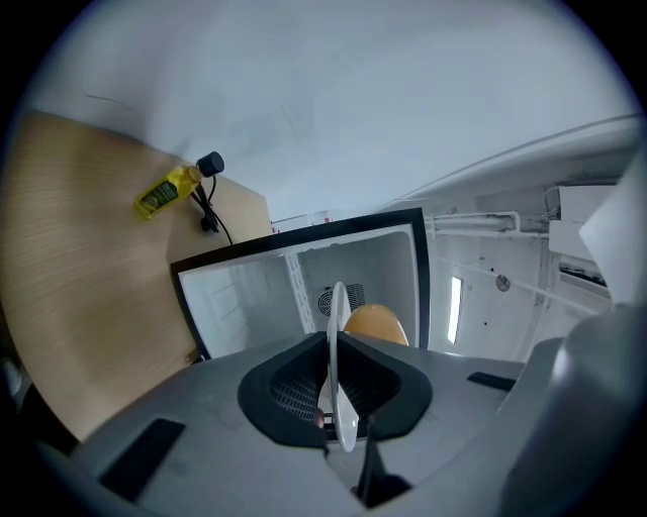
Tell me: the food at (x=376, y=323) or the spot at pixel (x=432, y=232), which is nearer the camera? The food at (x=376, y=323).
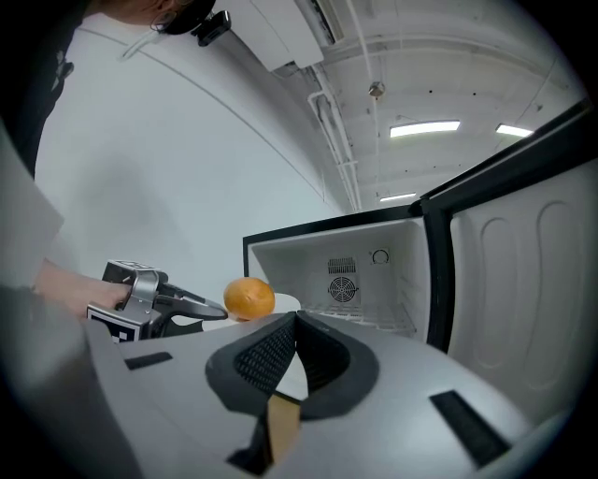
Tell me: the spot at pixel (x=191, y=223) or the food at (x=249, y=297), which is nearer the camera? The food at (x=249, y=297).
